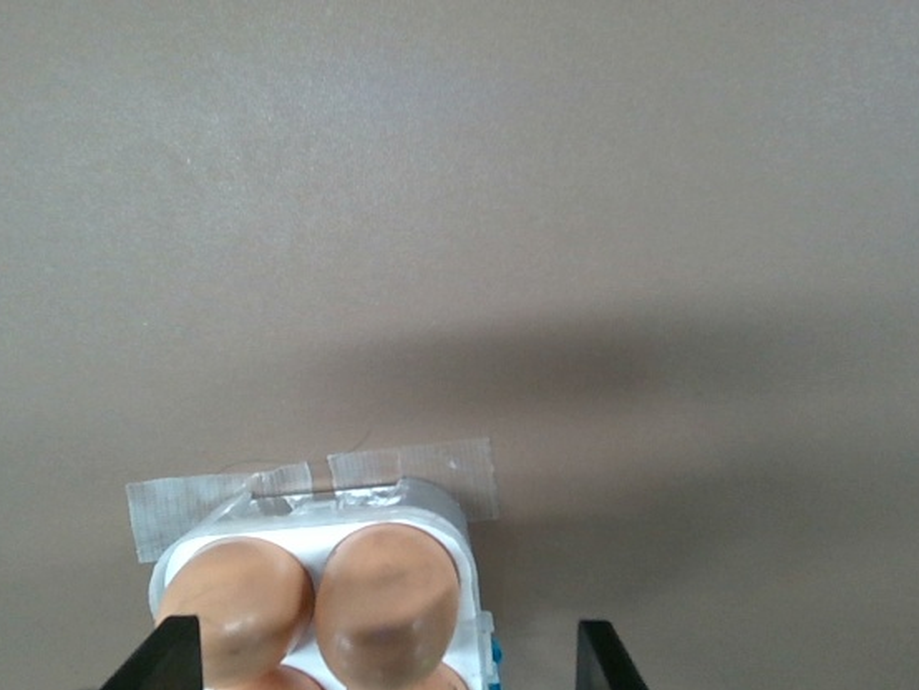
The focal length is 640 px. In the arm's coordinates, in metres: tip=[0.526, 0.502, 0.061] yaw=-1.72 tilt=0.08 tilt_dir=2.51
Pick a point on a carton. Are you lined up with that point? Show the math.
Carton: pixel (463, 533)
Spot straight below the gripper: (399, 603)
Gap right in the image ≈ 0.019 m
Gap up in the image ≈ 0.004 m
Image right, in the arm's axes = (cos(yaw), sin(yaw)) = (cos(-1.72), sin(-1.72)) = (-0.149, -0.989)
Image up, in the arm's axes = (-sin(yaw), cos(yaw)) = (0.989, -0.149)
Move = gap right × image right + gap up × image up = 0.019 × (-0.149, -0.989) + 0.004 × (0.989, -0.149) = (0.001, -0.019) m
Target = tip + move = (0.526, 0.502) + (0.001, -0.019) = (0.527, 0.483) m
Distance to move = √(0.001² + (-0.019)²) = 0.019 m
Lined up (within 0.02 m)? 0.019 < 0.02, so yes
